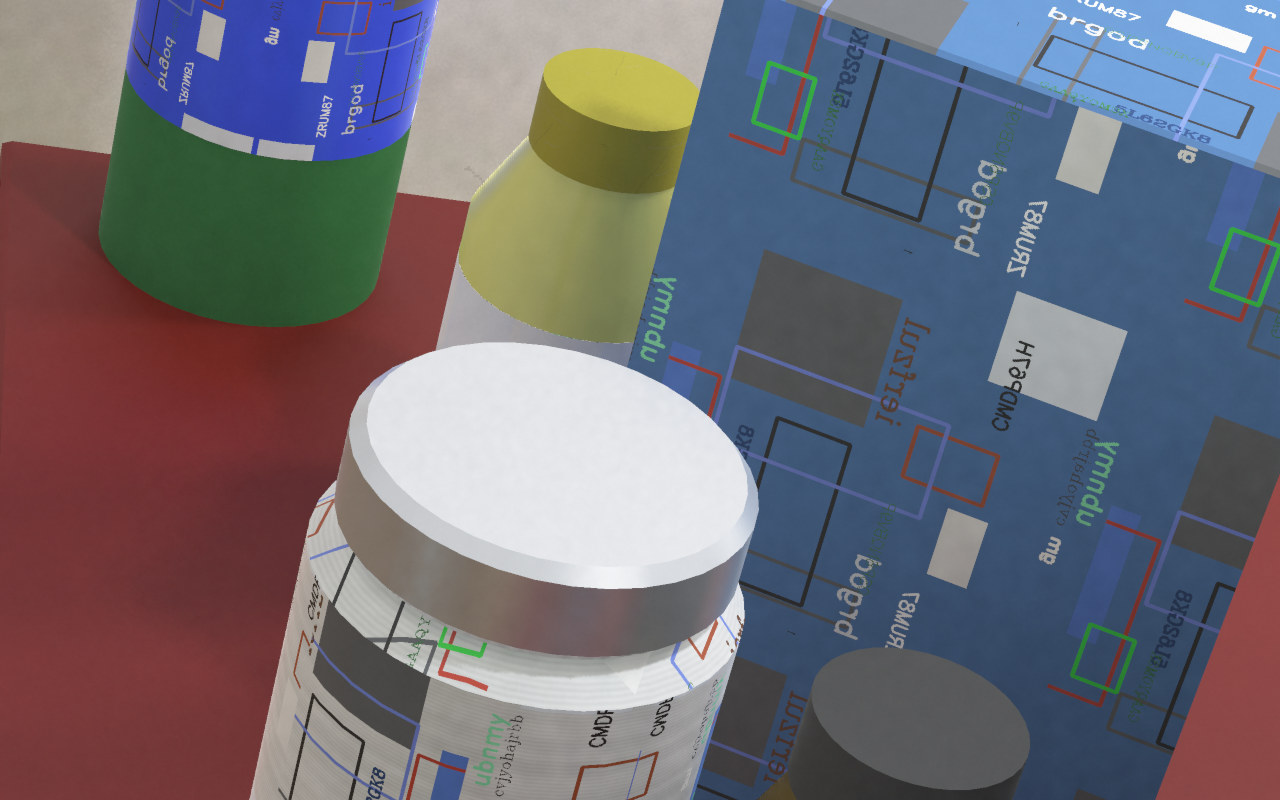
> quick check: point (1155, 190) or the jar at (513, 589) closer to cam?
The jar at (513, 589)
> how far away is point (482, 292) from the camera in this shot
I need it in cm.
About 67.1 centimeters
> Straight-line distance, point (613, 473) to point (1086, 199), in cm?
About 9.8 centimeters
